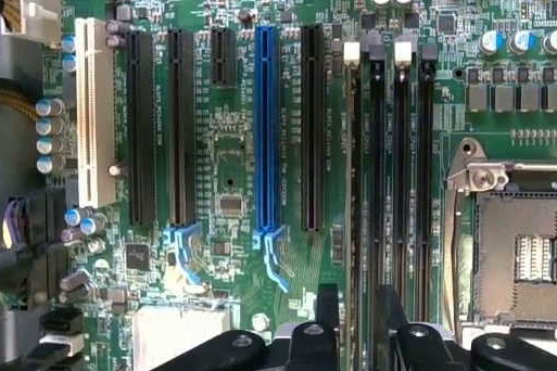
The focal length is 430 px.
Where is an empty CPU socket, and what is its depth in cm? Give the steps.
Location: (535, 251)
Edges: (534, 325), (539, 192)
Size in the image = sqrt((539 - 534)^2 + (325 - 192)^2) = 133 px
Physical size ≈ 5.8 cm
Distance from the camera = focal length * physical size / size in the image = 430 * 5.8 / 133 = 18.8 cm
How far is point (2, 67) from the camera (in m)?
0.20
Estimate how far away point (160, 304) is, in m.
0.21
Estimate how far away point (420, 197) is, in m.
0.19
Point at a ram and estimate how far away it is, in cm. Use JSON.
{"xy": [353, 186], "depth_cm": 18.7}
